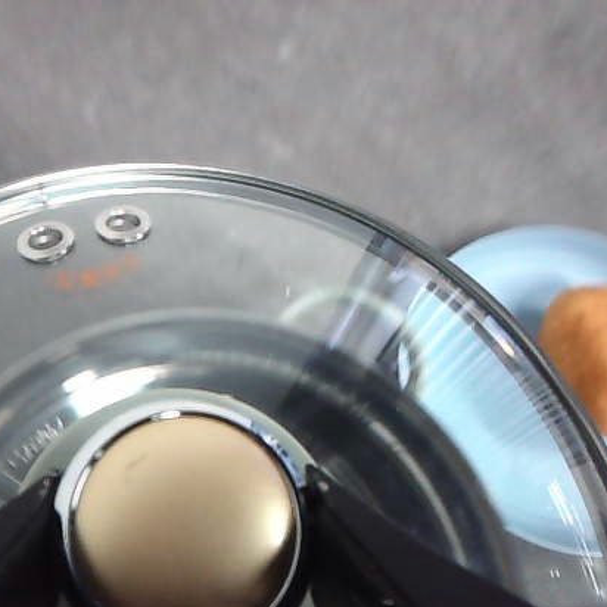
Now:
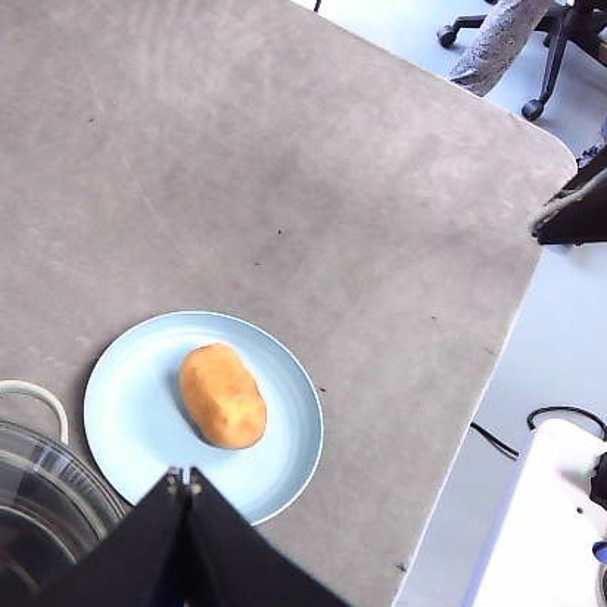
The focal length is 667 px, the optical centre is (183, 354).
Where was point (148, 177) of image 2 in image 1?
[527, 33]
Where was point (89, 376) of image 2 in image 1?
hidden
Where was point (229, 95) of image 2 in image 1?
out of view
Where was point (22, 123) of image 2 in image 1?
out of view
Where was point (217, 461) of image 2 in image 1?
hidden
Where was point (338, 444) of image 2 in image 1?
out of view
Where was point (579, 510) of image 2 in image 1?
out of view
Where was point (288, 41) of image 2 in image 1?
out of view
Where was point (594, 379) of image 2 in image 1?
out of view
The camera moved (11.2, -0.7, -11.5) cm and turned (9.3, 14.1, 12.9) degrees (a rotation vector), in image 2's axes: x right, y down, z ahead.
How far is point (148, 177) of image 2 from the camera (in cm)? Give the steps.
In image 1: (527, 33)
Lens distortion: small
Without the rotation = (527, 33) rotated by (-9.3, -14.1, -12.9) degrees = (269, 134)
Parallax in x = 269 - 148 = 121 px
Pixels from centre = 269 - 183 = 86 px
Depth = (focal length × move right - pixels from centre × move ahead) / parallax = (667 × 11.2 - 86 × (-11.5)) / 121 = (7470.4 - (-989)) / 121 = 8459.4 / 121 = 69.9 cm
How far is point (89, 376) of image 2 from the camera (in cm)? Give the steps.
In image 1: hidden, so can't triangulate
Depth ≈ 57.7 cm
